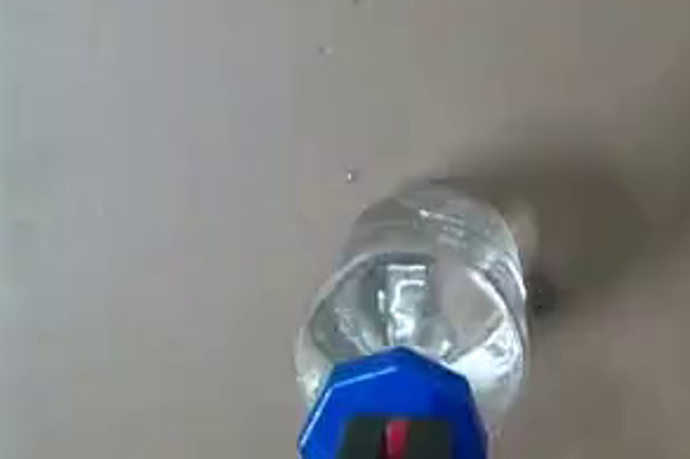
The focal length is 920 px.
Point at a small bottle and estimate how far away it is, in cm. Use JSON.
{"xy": [429, 278], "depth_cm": 21.8}
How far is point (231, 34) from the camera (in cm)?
26.5
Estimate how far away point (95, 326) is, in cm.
28.6
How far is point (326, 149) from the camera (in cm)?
27.1
